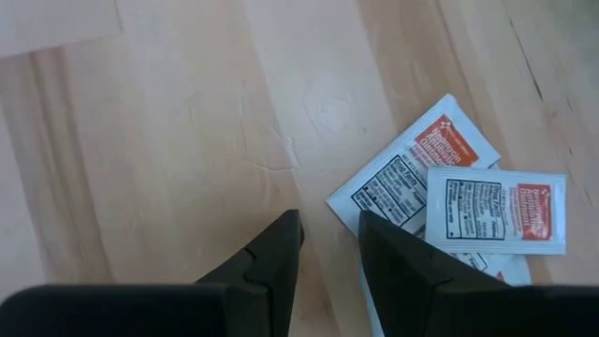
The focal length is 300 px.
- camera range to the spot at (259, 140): 10.7cm
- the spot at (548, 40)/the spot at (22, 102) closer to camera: The spot at (22, 102)
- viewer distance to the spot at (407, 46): 11.7cm
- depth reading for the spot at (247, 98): 10.8cm
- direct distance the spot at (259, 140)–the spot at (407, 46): 6.8cm
